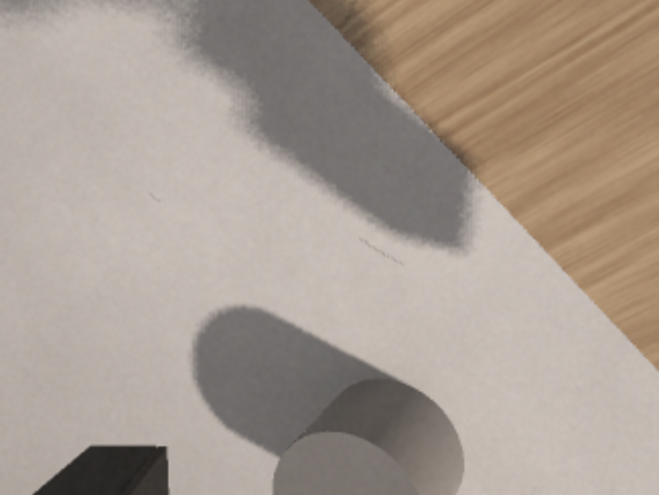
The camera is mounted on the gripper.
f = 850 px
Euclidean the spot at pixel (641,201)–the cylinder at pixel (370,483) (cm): 7
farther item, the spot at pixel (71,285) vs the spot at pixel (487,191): spot at pixel (71,285)
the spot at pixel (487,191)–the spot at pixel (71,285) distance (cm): 11
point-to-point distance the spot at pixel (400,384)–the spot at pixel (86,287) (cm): 8
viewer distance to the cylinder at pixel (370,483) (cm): 17
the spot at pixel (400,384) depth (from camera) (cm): 19
